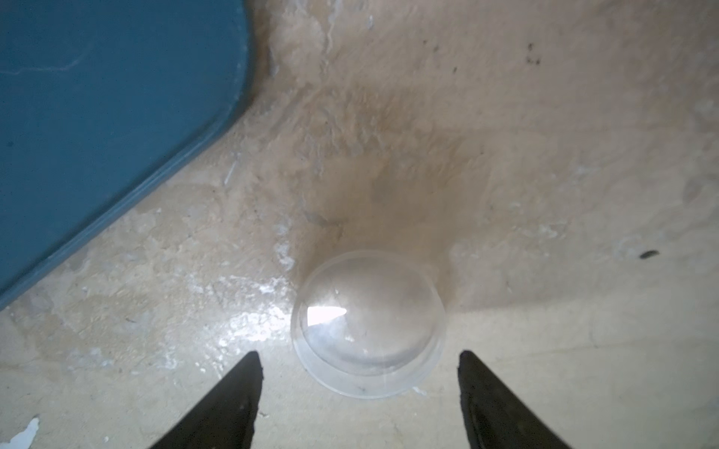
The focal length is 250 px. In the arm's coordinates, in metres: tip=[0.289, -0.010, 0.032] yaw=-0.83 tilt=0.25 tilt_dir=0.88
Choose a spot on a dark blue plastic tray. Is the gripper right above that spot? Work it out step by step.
Dark blue plastic tray: pixel (126, 80)
Spot straight below the gripper: (361, 328)
Offset right in the image ≈ -0.085 m
Offset up in the image ≈ 0.097 m
Image right, in the arm's axes = (cos(yaw), sin(yaw)) = (cos(-0.83), sin(-0.83)) = (0.675, -0.738)
Image up, in the arm's axes = (-sin(yaw), cos(yaw)) = (0.738, 0.675)
Move = offset right × image right + offset up × image up = -0.085 × (0.675, -0.738) + 0.097 × (0.738, 0.675) = (0.014, 0.128) m
Goal = tip + move = (0.289, -0.010) + (0.014, 0.128) = (0.303, 0.118) m
Length of the move = √(0.014² + 0.128²) = 0.129 m
Lined up (within 0.02 m)? 0.129 ≥ 0.02, so no
